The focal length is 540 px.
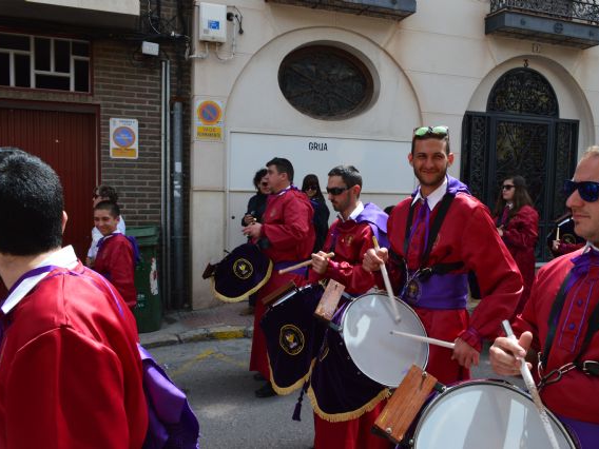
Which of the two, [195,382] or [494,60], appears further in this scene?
[494,60]

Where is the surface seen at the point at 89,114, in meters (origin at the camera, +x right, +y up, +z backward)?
(-2.96, 1.55, -7.73)

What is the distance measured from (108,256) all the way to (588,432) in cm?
406

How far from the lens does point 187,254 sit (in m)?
8.24

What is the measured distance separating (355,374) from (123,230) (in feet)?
11.4

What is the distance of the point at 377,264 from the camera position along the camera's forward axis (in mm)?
3064

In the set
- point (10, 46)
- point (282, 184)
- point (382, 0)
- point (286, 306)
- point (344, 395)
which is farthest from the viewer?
point (382, 0)

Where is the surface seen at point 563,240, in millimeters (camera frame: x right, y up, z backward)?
(3010, -186, -6144)

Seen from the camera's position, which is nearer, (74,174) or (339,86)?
(74,174)

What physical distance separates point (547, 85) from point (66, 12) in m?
8.48

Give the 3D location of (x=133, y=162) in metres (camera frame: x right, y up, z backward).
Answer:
(-2.37, 0.88, -7.81)

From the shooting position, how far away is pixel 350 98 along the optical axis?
9218 mm

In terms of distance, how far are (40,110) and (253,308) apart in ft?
13.0

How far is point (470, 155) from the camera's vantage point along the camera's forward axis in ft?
32.4

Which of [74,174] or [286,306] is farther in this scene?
[74,174]

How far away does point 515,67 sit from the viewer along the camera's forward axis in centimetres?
1011

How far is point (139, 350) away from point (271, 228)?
3430 mm

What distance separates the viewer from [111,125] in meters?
7.65

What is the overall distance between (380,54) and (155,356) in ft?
19.6

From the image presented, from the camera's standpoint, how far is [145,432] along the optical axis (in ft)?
5.12

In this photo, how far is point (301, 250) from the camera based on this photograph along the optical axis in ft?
17.2

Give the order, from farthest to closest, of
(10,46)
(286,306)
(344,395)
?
(10,46), (286,306), (344,395)

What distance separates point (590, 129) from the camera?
1059cm
